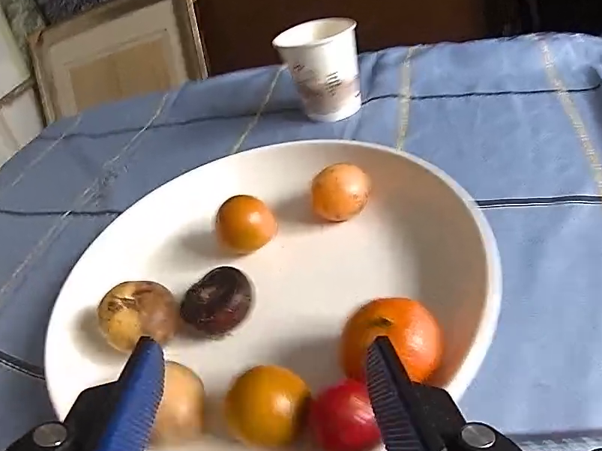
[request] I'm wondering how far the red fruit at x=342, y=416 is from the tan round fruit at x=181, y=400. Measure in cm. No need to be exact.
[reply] My estimate is 8 cm.
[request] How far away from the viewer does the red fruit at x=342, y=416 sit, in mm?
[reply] 167 mm, roughly.
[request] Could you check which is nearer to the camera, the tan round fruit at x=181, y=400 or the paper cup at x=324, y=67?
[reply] The tan round fruit is closer to the camera.
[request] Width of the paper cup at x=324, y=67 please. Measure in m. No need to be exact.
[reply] Best guess: 0.07 m.
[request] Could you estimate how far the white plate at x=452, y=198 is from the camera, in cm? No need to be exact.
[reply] It's 25 cm away.
